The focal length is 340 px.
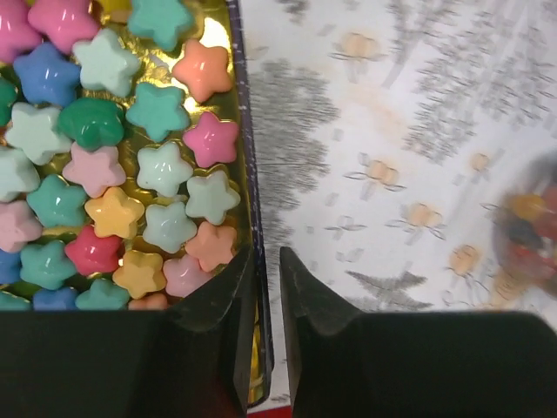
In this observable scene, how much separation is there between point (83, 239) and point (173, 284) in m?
0.04

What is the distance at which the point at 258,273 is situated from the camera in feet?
0.45

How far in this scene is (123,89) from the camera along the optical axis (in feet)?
0.44

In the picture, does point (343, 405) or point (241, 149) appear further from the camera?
point (241, 149)

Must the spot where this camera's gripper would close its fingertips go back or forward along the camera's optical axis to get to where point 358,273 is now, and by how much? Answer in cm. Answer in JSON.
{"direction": "forward", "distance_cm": 4.3}

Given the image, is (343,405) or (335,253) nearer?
(343,405)

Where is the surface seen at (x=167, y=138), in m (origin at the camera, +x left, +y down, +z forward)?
(0.044, -0.031, 0.145)

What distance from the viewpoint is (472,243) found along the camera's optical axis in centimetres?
19.7

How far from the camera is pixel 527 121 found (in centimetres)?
17.8

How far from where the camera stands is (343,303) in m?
0.09

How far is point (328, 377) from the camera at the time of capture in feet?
0.16

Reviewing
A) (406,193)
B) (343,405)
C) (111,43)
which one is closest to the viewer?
(343,405)

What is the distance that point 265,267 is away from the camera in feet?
0.47

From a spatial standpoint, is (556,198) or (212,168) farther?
(556,198)

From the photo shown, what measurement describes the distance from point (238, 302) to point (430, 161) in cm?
13.8

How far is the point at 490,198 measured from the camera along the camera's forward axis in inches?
7.45

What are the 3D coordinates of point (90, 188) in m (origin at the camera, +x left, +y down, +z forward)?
(0.075, -0.010, 0.141)

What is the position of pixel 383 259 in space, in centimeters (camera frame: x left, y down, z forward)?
(-6.3, 2.7, 19.2)

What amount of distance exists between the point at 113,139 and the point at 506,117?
7.55 inches

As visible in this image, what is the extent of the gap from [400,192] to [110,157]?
0.462ft

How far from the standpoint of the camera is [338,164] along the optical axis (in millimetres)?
171

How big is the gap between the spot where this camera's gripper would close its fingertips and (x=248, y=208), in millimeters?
22

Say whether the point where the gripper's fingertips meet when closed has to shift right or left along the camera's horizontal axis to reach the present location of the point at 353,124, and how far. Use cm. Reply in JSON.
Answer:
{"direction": "right", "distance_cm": 4.1}

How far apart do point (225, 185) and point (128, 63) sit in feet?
0.20

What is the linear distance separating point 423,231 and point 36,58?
19.6cm

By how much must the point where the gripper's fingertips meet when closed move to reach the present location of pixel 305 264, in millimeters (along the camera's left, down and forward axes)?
(-20, 10, 37)

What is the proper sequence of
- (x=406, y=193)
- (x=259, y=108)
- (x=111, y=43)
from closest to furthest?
1. (x=111, y=43)
2. (x=259, y=108)
3. (x=406, y=193)
